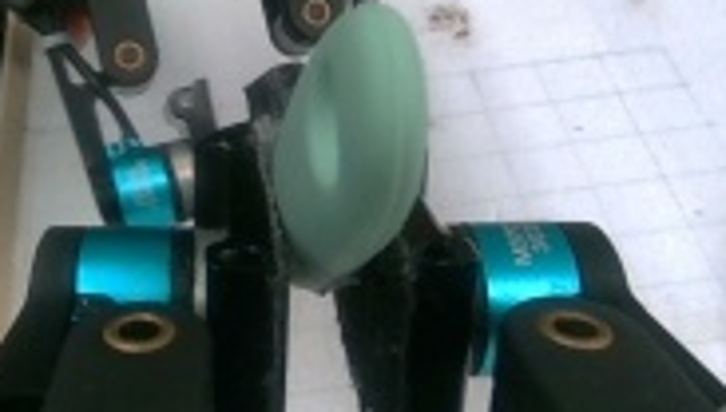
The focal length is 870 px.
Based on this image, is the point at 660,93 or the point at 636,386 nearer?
the point at 636,386

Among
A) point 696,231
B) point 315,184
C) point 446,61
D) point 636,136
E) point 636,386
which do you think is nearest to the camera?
point 636,386

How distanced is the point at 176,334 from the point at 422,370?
26 mm

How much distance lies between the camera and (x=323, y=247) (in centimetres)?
8.9

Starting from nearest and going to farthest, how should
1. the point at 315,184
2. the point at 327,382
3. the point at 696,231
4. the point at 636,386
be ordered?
1. the point at 636,386
2. the point at 315,184
3. the point at 327,382
4. the point at 696,231

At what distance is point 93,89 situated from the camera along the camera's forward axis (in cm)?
15.1

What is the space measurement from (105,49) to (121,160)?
0.81 inches

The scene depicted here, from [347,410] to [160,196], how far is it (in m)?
0.117

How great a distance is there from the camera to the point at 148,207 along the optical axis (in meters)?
0.153

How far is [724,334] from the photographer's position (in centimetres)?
26.7

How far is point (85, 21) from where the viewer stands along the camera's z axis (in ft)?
0.506

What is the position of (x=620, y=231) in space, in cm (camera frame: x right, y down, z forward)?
(7.9, 0.8, 28.9)

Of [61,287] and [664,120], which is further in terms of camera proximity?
[664,120]

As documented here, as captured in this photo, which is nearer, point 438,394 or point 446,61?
point 438,394

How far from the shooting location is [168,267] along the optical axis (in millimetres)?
80

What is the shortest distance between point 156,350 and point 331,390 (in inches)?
7.56

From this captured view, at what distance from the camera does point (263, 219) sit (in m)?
0.089

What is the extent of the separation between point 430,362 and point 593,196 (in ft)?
0.740

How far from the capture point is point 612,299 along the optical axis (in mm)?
83

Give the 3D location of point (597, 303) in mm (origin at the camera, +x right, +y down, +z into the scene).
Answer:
(19, 8, 76)

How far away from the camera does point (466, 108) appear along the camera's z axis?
1.051 ft

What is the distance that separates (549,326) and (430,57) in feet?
0.893

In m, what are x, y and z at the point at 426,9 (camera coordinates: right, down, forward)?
(0.024, -0.079, 0.353)
